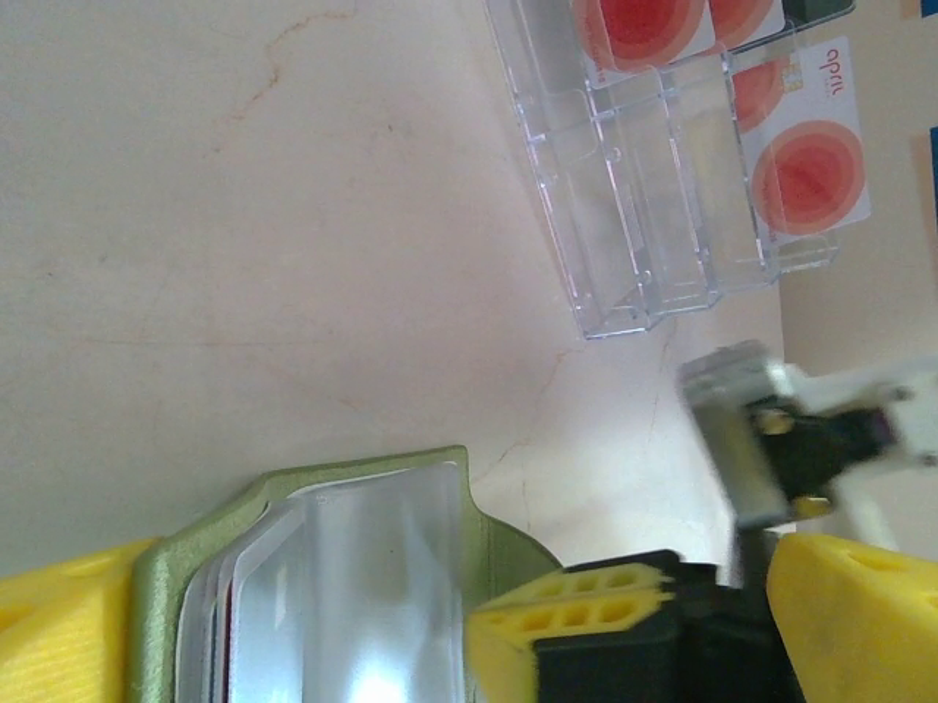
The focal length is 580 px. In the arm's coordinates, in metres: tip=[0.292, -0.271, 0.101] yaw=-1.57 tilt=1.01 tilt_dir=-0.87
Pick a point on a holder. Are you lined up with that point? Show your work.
Holder: pixel (315, 491)
Where the gripper would land, going straight down: (236, 519)
Error right in the picture ~ 0.025 m
Error up in the picture ~ 0.004 m
Picture right, in the arm's axes = (cos(yaw), sin(yaw)) = (cos(-1.57), sin(-1.57)) = (0.001, -1.000)
Picture up, in the arm's axes = (-sin(yaw), cos(yaw)) = (1.000, 0.001)
Move = error right * picture right + error up * picture up = 0.025 * (0.001, -1.000) + 0.004 * (1.000, 0.001) = (0.004, -0.025) m
New position = tip + move = (0.292, -0.271) + (0.004, -0.025) = (0.296, -0.296) m
Distance to move = sqrt(0.004**2 + (-0.025)**2) = 0.025 m
Lined up (within 0.02 m)? 0.025 >= 0.02, so no
